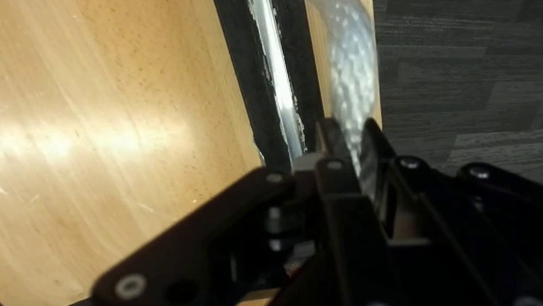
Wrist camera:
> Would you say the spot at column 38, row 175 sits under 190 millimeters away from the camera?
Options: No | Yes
No
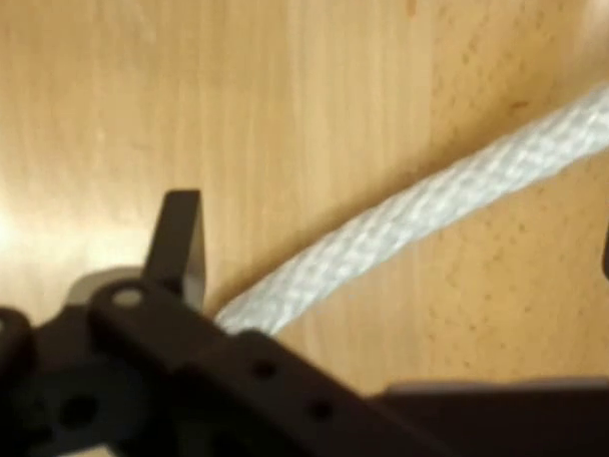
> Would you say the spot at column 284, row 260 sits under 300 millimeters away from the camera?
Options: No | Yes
Yes
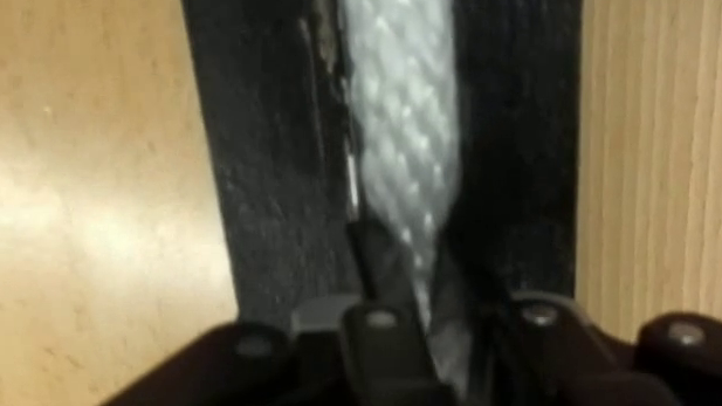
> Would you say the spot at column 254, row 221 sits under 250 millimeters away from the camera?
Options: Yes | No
Yes
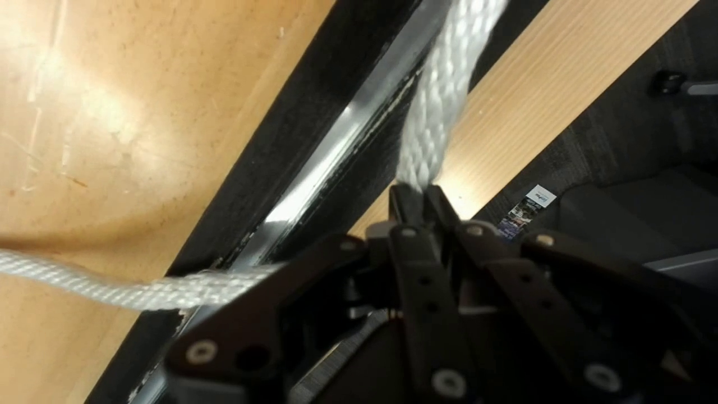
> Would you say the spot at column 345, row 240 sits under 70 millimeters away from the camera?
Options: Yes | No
No
